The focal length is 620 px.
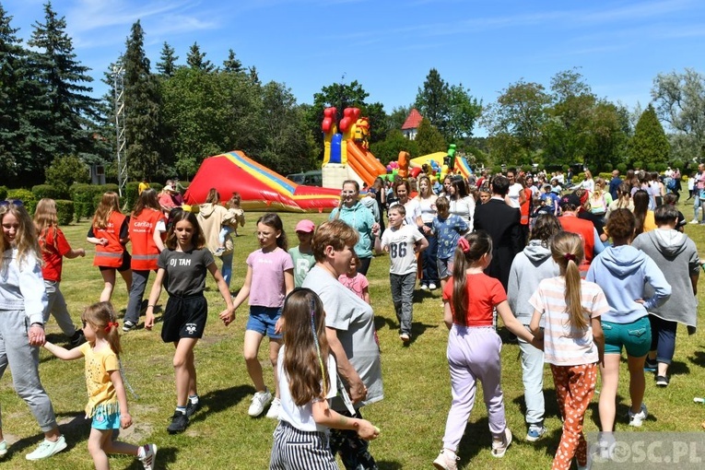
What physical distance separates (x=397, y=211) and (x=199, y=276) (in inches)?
119

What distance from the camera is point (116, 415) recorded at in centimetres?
439

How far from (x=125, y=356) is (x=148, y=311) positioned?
103 inches

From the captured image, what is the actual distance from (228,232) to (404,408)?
551cm

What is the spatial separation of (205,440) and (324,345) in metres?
2.71

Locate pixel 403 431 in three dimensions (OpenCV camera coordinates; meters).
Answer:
(0.44, 1.69, 5.37)

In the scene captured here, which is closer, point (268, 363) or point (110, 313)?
point (110, 313)

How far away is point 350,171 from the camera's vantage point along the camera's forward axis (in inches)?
1208

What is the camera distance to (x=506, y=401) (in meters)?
5.97

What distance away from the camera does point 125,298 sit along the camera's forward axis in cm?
1131

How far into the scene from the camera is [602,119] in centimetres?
5625

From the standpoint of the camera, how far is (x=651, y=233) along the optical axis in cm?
619

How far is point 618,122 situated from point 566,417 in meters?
61.7

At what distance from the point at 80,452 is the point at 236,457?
4.34 ft

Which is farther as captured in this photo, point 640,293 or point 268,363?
point 268,363

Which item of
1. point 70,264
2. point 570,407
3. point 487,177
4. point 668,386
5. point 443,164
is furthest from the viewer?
point 443,164

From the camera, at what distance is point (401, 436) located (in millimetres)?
5277

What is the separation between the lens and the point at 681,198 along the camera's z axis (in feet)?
104

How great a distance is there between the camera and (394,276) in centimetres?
801

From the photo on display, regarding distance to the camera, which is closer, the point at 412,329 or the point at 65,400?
the point at 65,400

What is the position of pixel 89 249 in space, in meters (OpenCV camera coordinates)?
(-7.44, 0.40, 17.67)

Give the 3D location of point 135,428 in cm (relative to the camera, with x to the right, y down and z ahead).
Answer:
(-194, 174, 560)

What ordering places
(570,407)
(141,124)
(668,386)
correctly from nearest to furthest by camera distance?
(570,407) < (668,386) < (141,124)
